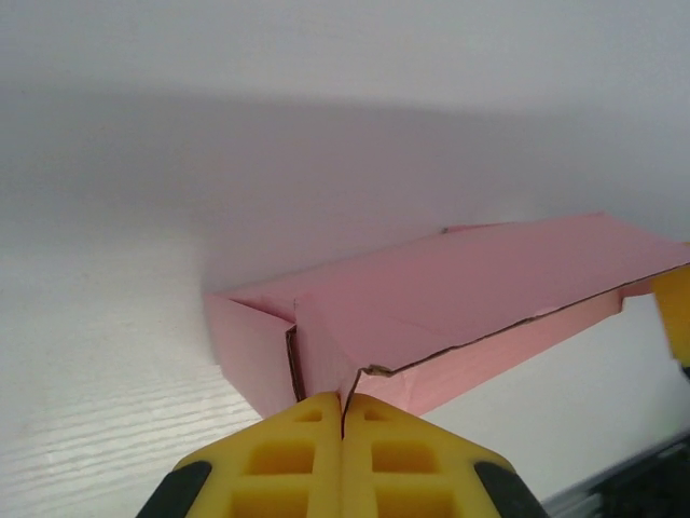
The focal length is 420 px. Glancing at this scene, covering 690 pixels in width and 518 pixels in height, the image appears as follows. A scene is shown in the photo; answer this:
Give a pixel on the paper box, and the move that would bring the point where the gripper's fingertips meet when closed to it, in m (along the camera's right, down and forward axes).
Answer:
(464, 286), offset (0.033, -0.027, 0.028)

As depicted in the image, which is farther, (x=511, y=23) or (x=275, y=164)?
(x=511, y=23)

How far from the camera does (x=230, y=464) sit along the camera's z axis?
0.062 m

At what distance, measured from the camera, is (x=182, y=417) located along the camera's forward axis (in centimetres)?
19.7

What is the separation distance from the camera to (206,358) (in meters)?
0.201

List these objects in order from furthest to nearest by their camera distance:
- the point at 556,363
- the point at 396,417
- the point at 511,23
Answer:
the point at 556,363
the point at 511,23
the point at 396,417

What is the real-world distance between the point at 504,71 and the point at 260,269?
8.32 inches

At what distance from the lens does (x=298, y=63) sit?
213 millimetres

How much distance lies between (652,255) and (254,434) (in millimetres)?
147

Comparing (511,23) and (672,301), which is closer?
(672,301)

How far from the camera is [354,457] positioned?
0.065 metres

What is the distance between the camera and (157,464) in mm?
193

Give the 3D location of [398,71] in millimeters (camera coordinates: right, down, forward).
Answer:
(33, -107, 242)

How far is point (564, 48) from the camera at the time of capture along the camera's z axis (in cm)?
31.1

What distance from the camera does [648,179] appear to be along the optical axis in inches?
14.86

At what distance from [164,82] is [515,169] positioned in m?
0.228

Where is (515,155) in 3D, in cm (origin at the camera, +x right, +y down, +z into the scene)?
(12.2, -7.2, 29.3)

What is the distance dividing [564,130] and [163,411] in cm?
32.6
